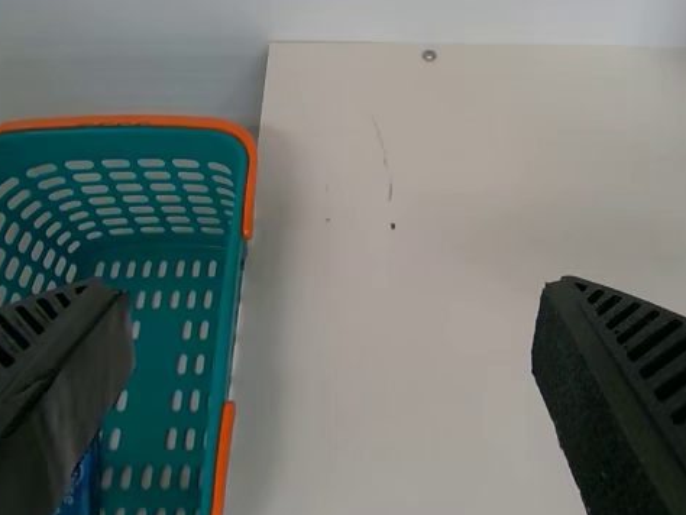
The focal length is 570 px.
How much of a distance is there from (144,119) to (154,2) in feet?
0.459

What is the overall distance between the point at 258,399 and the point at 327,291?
0.103 m

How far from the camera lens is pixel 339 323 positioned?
46.5 centimetres

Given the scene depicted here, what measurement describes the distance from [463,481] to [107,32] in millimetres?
553

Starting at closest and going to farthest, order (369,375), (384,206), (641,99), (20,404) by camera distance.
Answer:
(20,404)
(369,375)
(384,206)
(641,99)

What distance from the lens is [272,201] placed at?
1.703ft

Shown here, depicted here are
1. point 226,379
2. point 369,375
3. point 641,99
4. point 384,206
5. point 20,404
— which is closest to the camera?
point 20,404

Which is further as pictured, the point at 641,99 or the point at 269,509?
the point at 641,99

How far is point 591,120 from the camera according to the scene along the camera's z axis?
0.543m

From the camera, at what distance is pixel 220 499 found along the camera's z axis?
35.5 cm

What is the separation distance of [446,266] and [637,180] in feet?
0.674

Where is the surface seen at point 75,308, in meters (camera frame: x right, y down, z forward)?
(-0.049, 0.009, 0.105)

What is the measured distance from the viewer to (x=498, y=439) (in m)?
0.418

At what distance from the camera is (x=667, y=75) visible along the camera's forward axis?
0.563 meters

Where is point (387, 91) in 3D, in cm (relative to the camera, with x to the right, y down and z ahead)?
(4.5, -16.8, 56.8)

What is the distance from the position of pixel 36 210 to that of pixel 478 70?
18.37 inches

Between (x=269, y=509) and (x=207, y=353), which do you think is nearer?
(x=269, y=509)

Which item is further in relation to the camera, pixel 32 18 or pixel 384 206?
pixel 32 18

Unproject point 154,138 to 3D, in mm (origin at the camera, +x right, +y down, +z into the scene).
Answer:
(-169, -107, 513)

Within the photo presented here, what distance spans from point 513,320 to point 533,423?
0.270ft

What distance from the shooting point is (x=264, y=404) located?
0.439 m

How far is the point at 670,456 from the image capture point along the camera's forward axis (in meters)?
0.069

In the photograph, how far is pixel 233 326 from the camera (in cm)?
43.7
